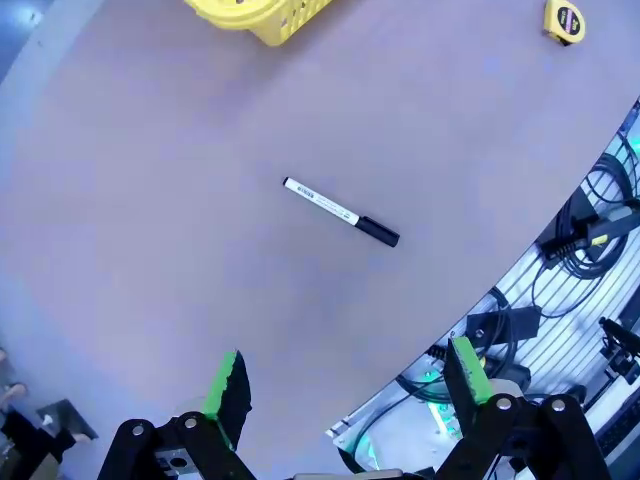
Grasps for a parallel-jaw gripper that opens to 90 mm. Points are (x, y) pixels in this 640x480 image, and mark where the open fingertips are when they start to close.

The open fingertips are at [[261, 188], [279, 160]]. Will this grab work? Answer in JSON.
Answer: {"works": false, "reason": "misses"}

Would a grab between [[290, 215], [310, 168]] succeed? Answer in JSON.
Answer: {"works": false, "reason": "off_balance"}

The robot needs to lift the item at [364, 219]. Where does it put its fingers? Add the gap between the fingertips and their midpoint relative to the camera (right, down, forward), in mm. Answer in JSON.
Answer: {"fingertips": [[332, 226], [348, 197]], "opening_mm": 35, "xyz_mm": [24, -34, 384]}

